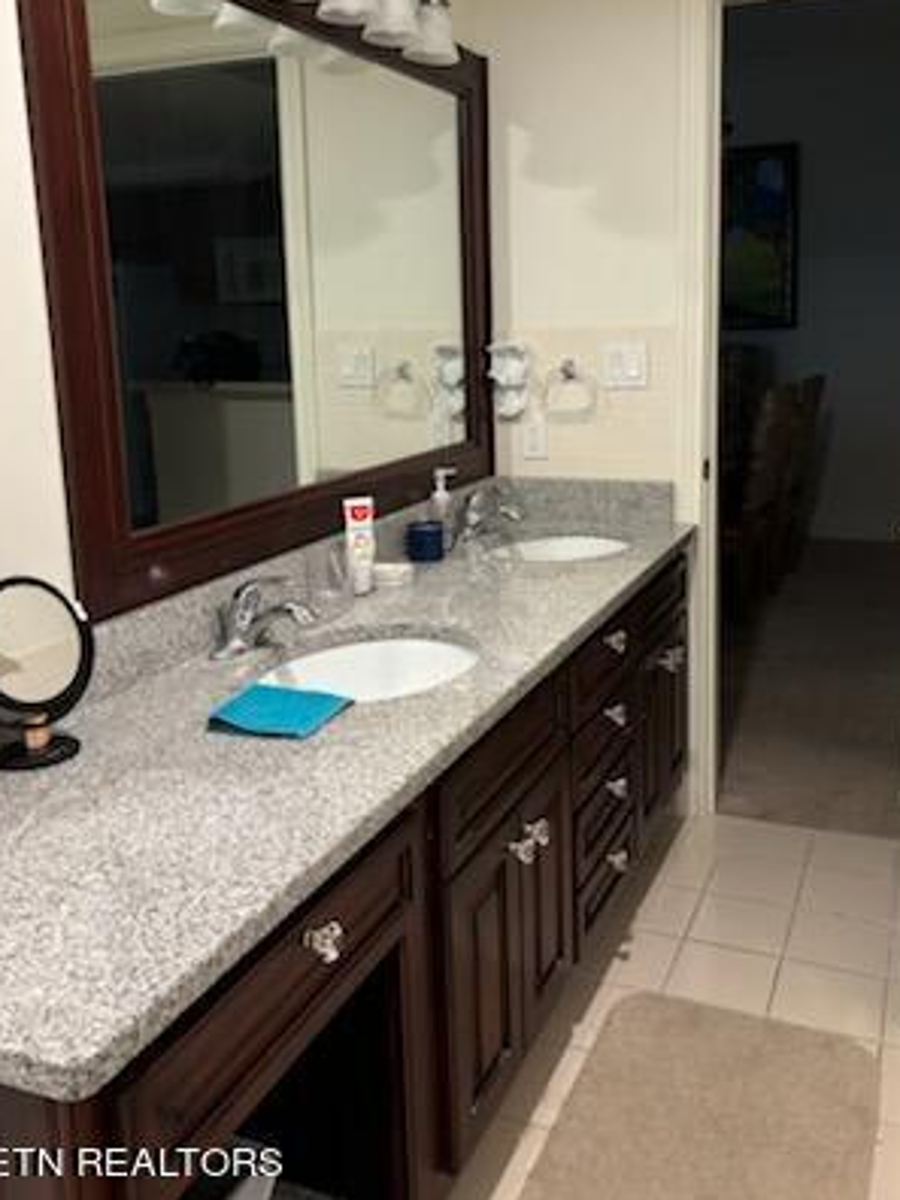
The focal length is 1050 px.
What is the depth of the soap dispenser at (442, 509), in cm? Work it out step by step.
Opposite edges: (449, 466), (445, 553)
Actual size ≈ 20.9 cm
Apparent size = √((449 − 445)² + (553 − 466)²) = 87 px
Distance from the camera = focal length × actual size / apparent size = 1050 × 20.9 / 87 = 252.2 cm
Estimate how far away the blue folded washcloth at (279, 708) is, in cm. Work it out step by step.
Opposite edges: (207, 725), (351, 702)
Actual size ≈ 20.2 cm
Apparent size = √((351 − 207)² + (725 − 702)²) = 146 px
Distance from the camera = focal length × actual size / apparent size = 1050 × 20.2 / 146 = 145.3 cm
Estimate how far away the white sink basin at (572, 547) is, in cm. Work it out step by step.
Opposite edges: (502, 548), (628, 548)
Actual size ≈ 32.1 cm
Apparent size = 628 − 502 = 126 px
Distance from the camera = focal length × actual size / apparent size = 1050 × 32.1 / 126 = 267.5 cm
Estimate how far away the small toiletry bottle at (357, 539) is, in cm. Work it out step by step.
Opposite edges: (358, 496), (361, 595)
Actual size ≈ 20.0 cm
Apparent size = √((361 − 358)² + (595 − 496)²) = 99 px
Distance from the camera = focal length × actual size / apparent size = 1050 × 20.0 / 99 = 212.1 cm
